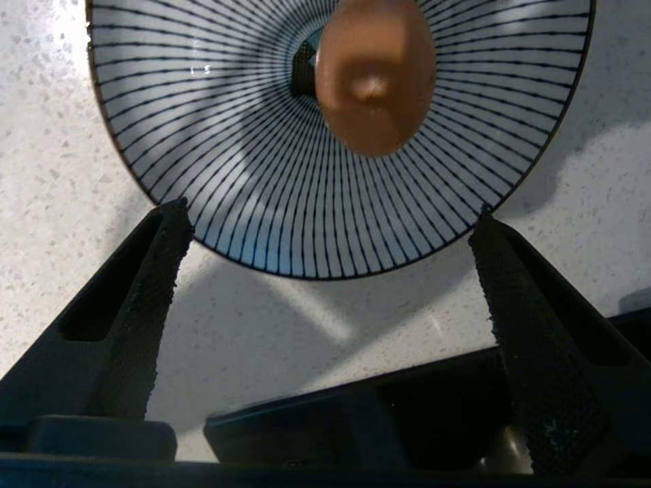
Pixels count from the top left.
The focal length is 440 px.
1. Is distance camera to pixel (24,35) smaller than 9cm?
No.
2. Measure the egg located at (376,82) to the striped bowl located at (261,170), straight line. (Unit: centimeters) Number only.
6.8
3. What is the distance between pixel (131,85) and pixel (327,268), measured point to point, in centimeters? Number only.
11.1
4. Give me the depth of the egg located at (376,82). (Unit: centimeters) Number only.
14.9
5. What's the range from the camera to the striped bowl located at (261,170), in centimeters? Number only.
19.5
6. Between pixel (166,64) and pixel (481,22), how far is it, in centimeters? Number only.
12.7
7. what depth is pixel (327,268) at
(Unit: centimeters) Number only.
20.2
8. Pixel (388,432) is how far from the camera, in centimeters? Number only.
30.7
